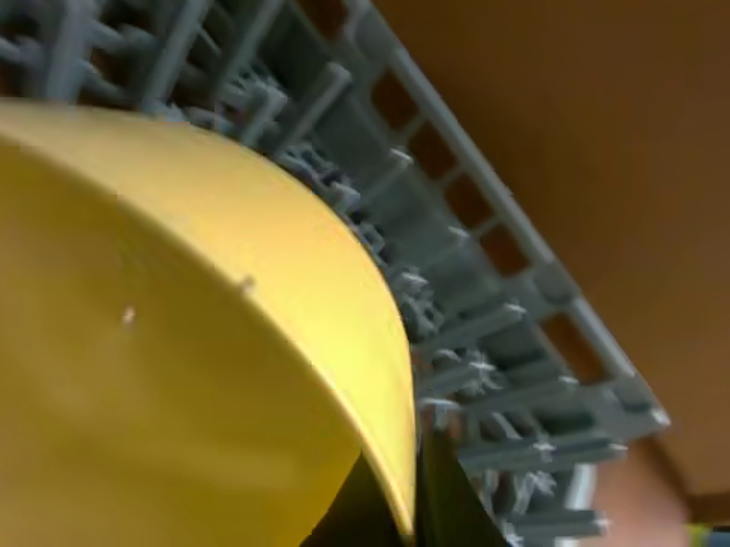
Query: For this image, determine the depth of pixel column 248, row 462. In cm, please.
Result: That's 14.4 centimeters.
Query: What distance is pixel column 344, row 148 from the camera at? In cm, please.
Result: Roughly 30.5 centimeters.
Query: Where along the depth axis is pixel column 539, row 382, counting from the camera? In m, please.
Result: I'd say 0.315 meters.
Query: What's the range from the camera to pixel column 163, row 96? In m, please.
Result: The depth is 0.248 meters.
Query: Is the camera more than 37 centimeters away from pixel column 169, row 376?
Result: Nope
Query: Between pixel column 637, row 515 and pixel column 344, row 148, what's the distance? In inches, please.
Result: It comes to 17.2 inches.
